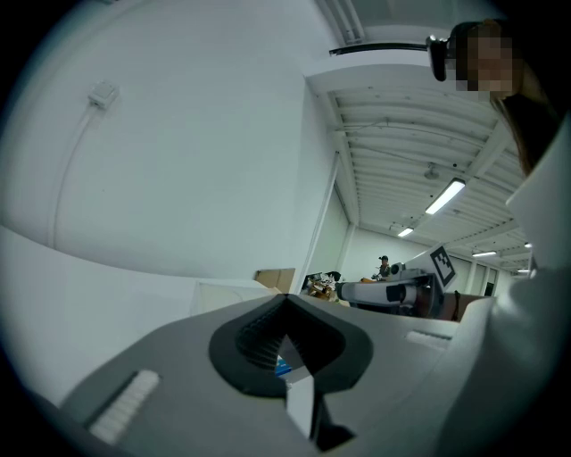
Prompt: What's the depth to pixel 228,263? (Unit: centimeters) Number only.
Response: 72.7

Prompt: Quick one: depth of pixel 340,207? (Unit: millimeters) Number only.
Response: 3294

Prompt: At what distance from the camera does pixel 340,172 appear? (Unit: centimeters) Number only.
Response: 220.6

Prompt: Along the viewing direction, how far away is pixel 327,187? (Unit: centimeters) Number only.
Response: 171.8

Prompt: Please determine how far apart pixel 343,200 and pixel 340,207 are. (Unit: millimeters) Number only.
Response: 197

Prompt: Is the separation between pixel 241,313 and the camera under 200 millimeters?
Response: Yes.

